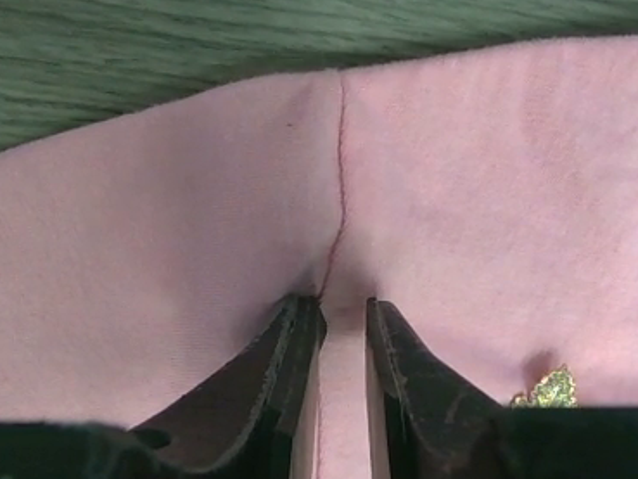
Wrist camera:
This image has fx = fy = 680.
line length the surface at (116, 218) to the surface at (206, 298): 1in
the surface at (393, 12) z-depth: 5in
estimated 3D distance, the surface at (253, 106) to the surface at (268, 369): 2in
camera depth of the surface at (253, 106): 5in
